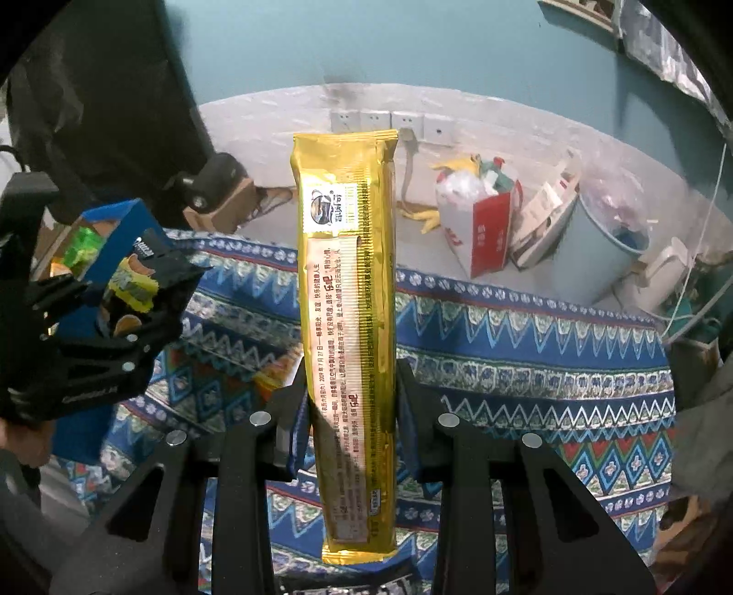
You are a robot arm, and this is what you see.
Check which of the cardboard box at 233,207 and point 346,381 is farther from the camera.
The cardboard box at 233,207.
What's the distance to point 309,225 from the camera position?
8.8 cm.
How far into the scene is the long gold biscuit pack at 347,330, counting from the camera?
9.0 cm.
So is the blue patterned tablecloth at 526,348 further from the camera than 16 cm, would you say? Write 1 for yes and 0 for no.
1
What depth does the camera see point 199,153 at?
80.4 cm.
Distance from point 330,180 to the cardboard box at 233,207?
91.8 cm.
